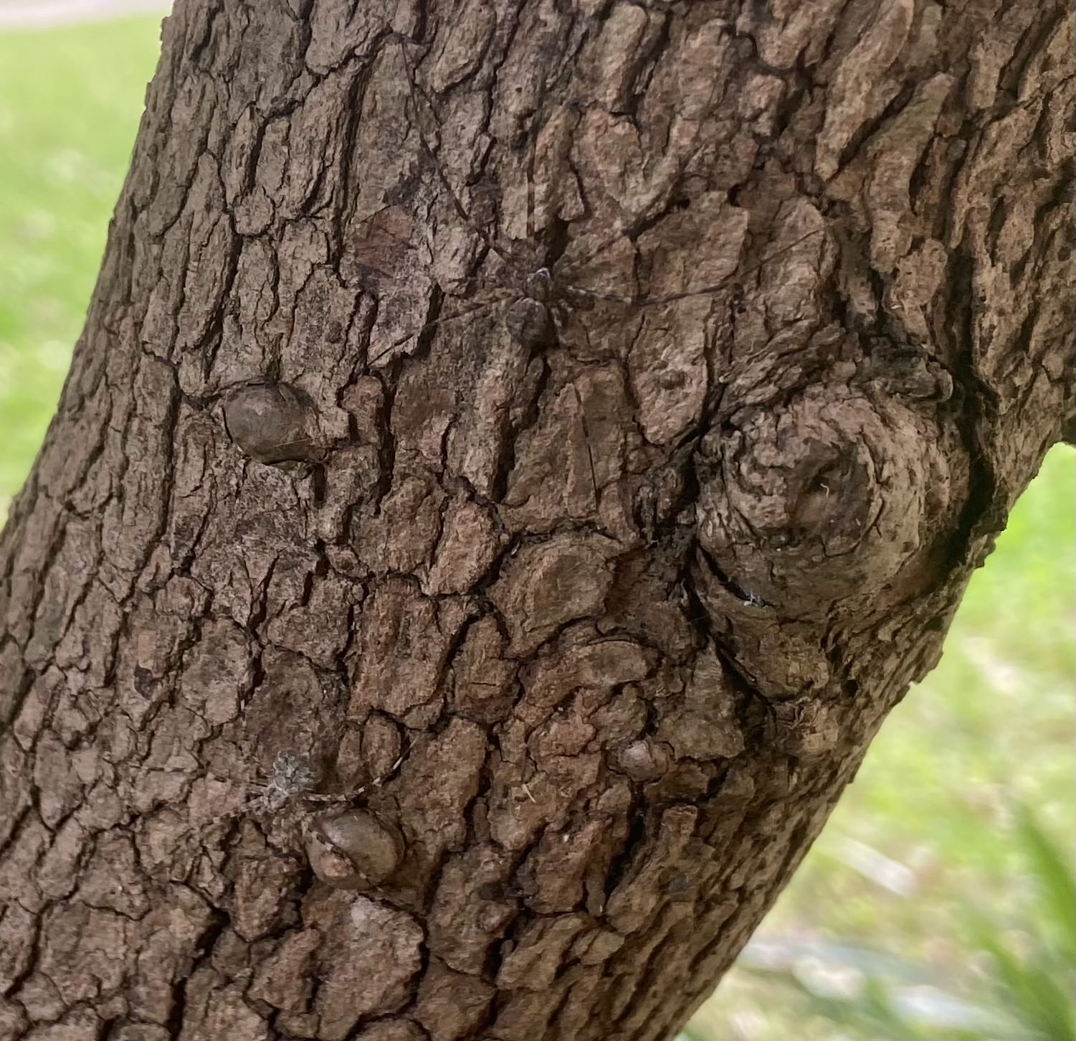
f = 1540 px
For my lab report, what is the width of the knot on tree trunk at (826, 497) (centimeters)? Number only.
3.4
